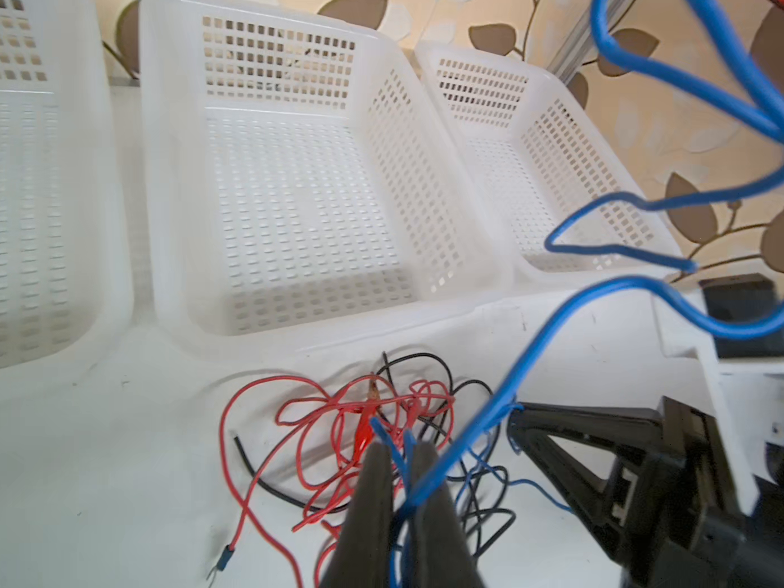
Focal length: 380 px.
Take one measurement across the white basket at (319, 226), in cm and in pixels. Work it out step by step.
Real span ≈ 26.1 cm
Edge pixels: (147, 177), (457, 156)
Span in pixels = √((457 − 147)² + (177 − 156)²) = 311 px
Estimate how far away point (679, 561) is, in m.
0.154
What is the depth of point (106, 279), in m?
0.200
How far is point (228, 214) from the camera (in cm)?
36.3
